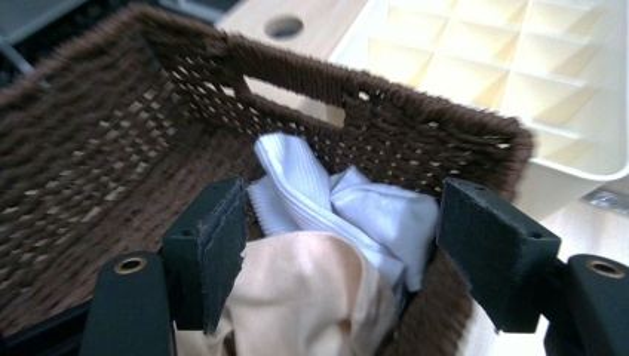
The camera sees the peach cloth at column 297, row 289 at a depth of 16 cm.
The distance from the camera to the surface at column 447, row 313 comes out to 12 cm.
In camera coordinates, the surface at column 119, row 200 has a depth of 27 cm.
Looking through the camera, the surface at column 370, row 141 is about 20 cm away.
